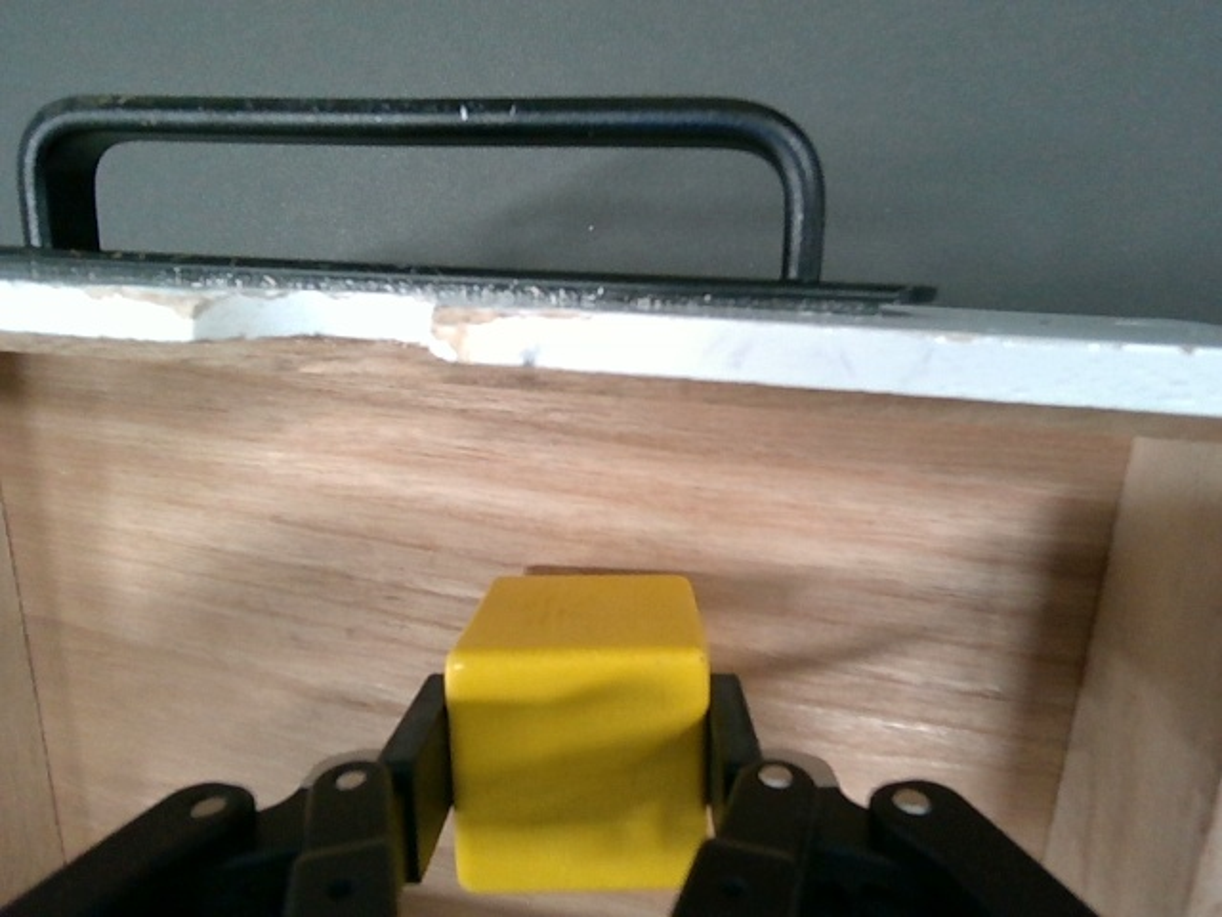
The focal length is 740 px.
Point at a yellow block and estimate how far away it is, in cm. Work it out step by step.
Location: (575, 673)
Endpoints: (450, 735), (702, 729)
Apparent size = sqrt((702 - 450)^2 + (735 - 729)^2) = 252 px
Real size: about 4.7 cm
Distance from the camera = focal length * real size / apparent size = 740 * 4.7 / 252 = 13.8 cm
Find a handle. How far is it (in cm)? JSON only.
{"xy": [69, 134], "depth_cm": 14.8}
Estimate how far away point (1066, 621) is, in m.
0.168
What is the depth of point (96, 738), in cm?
23.0
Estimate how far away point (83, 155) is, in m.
0.153
